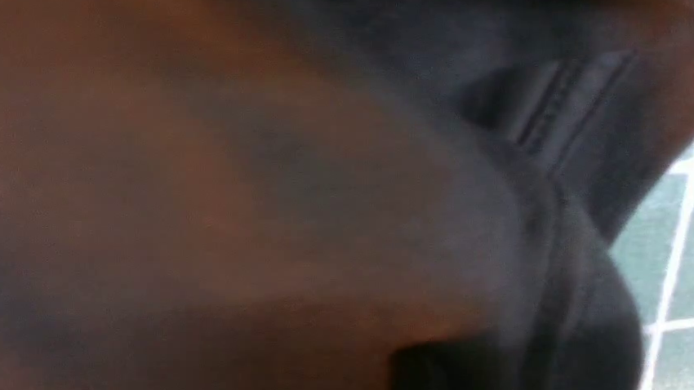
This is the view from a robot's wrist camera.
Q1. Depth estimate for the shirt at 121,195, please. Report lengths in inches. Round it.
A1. The camera is 5 in from the shirt at 121,195.

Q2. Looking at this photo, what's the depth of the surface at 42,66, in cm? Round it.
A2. Looks like 11 cm.

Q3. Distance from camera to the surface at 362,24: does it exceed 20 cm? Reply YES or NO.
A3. NO

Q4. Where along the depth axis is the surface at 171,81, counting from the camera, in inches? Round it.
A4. It's 4 in away.

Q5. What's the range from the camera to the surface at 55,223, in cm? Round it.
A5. It's 12 cm away.

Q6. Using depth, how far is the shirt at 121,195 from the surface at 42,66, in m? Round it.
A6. About 0.02 m.

